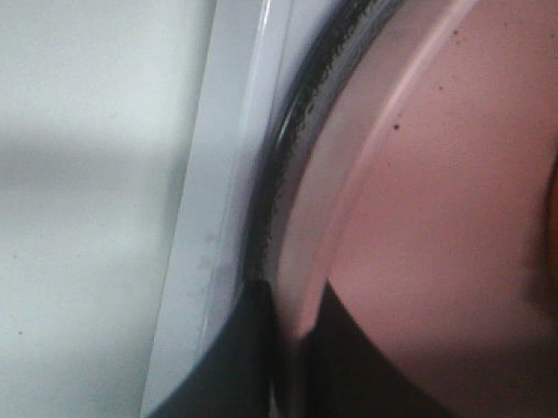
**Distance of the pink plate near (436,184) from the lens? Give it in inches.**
5.2 in

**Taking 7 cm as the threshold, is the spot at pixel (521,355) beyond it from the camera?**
Yes

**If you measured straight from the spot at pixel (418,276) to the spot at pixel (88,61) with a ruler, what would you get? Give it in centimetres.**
11.2 cm

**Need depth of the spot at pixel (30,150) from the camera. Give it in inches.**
6.3 in

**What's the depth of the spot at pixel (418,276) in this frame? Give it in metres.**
0.140 m

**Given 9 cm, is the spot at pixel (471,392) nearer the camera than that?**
No

